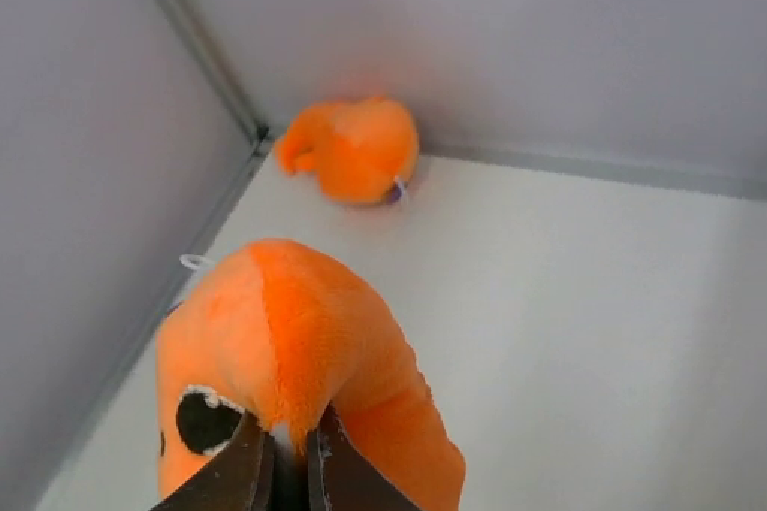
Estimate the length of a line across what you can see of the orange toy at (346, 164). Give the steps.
Actual size ≈ 11.4 cm
Endpoints: (346, 102), (346, 202)
Size in the image = 202 - 102 = 100 px
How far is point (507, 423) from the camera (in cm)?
50.1
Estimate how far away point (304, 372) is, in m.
0.119
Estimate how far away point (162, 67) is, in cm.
69.8
